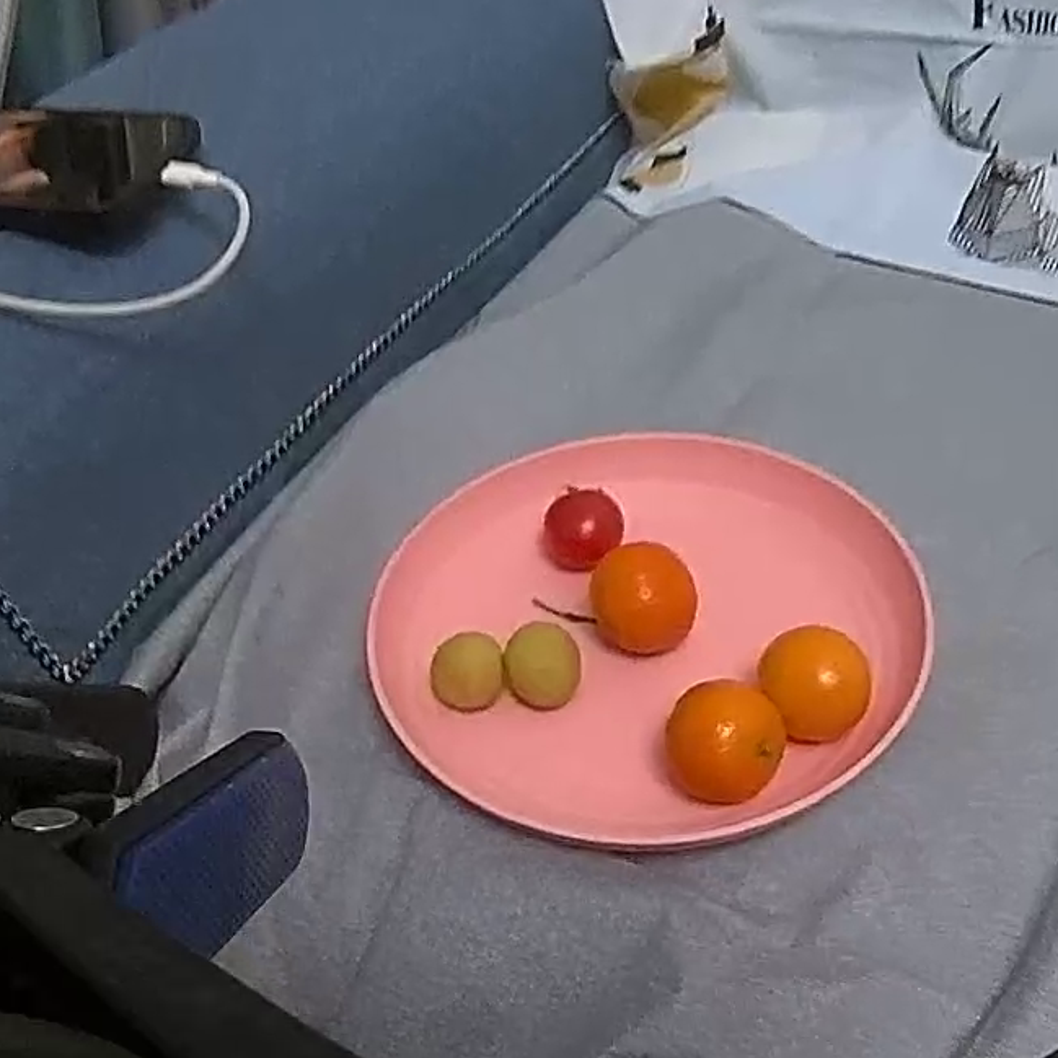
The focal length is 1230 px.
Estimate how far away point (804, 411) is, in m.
0.565
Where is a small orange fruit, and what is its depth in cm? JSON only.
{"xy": [811, 669], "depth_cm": 39.8}
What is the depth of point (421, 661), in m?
0.432
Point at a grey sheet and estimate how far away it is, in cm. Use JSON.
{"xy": [502, 941], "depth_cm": 34.8}
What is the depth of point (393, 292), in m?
0.556
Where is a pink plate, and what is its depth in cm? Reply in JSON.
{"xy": [775, 543], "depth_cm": 47.9}
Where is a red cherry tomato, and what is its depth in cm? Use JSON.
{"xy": [584, 522], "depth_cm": 46.9}
